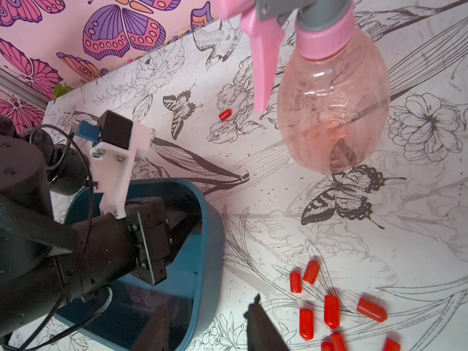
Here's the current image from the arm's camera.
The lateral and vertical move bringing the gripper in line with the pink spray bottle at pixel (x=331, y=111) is 8.5 centimeters right and 6.6 centimeters up.
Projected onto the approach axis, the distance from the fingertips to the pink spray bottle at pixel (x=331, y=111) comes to 9.9 centimeters.
